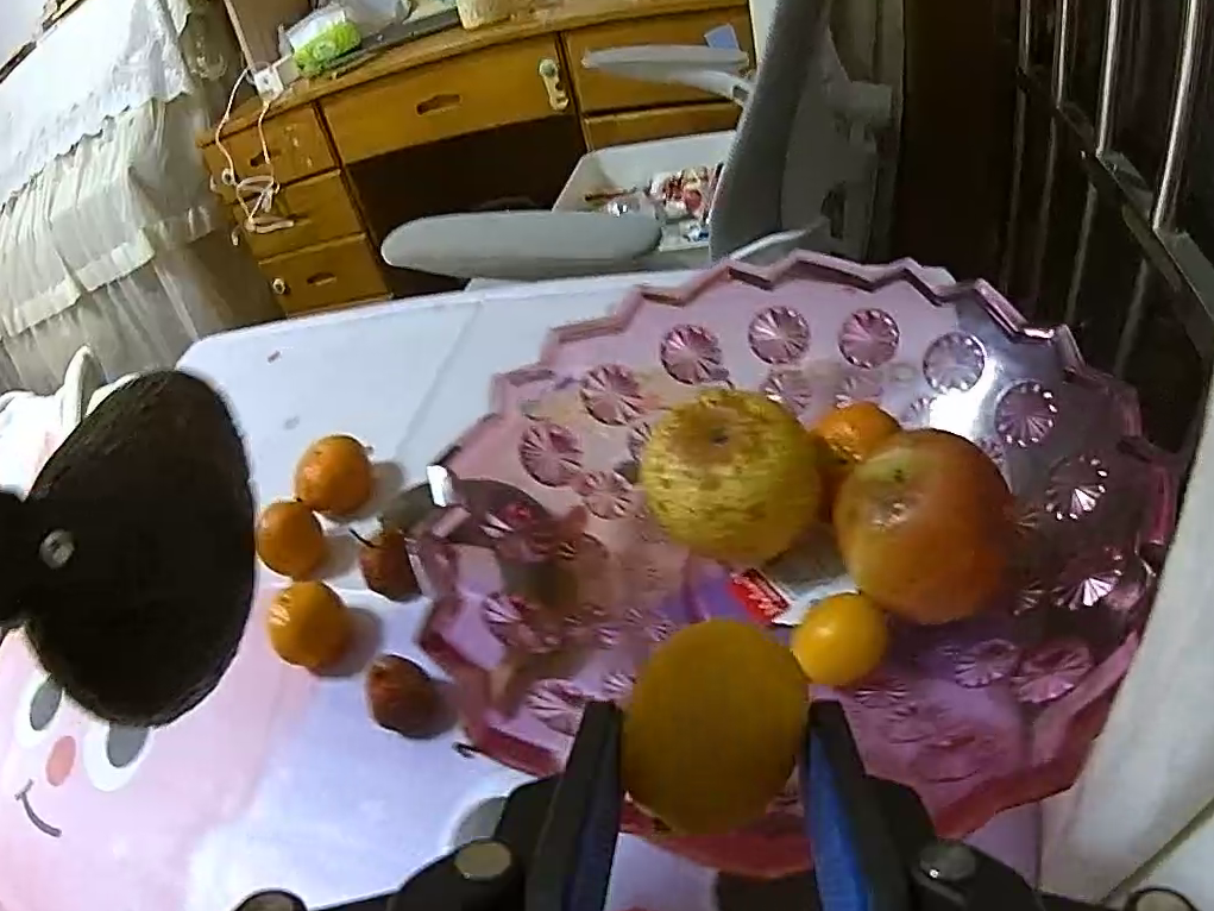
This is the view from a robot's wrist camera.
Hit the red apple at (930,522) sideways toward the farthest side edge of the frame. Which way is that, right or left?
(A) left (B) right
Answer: (A)
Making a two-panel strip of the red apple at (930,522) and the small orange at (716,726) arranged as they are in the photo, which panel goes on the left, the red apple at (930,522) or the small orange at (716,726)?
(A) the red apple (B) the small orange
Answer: (B)
